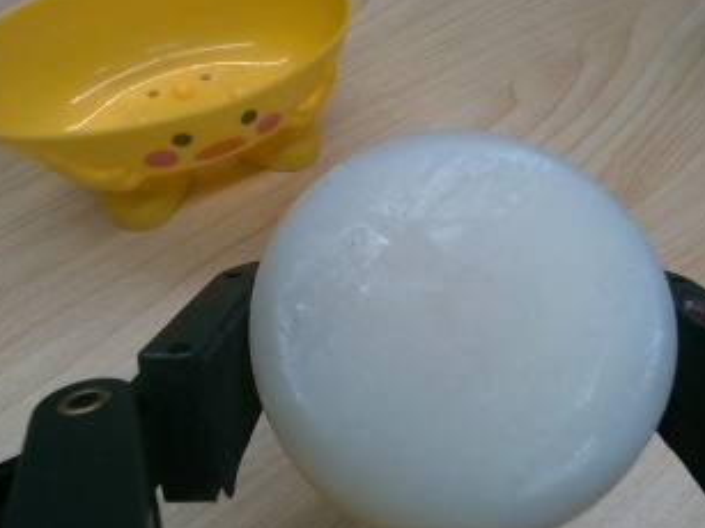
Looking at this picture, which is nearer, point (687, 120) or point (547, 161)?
point (547, 161)

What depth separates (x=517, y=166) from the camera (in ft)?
0.25

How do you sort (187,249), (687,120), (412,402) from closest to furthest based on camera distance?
(412,402) < (187,249) < (687,120)

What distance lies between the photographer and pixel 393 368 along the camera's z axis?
67 mm

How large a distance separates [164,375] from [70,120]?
148mm

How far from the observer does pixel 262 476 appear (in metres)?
0.15

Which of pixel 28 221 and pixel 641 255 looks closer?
pixel 641 255

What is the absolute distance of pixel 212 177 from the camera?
20.7 cm

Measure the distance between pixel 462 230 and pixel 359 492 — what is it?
1.51 inches

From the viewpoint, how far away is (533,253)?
70 millimetres

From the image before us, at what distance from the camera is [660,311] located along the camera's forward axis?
6.8cm

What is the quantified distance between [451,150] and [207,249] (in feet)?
0.44

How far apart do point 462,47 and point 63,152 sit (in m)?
0.19

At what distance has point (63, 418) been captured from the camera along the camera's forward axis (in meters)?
0.06

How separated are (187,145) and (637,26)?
0.26m

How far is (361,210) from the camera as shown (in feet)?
0.25

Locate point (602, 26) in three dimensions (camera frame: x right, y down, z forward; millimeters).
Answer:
(138, -132, 263)

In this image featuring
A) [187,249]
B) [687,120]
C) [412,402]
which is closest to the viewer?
[412,402]

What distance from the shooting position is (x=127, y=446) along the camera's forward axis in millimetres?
59

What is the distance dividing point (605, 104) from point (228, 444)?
238 millimetres

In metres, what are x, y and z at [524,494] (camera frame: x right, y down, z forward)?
(0.022, 0.029, 0.061)

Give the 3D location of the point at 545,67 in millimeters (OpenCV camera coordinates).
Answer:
(98, -100, 245)
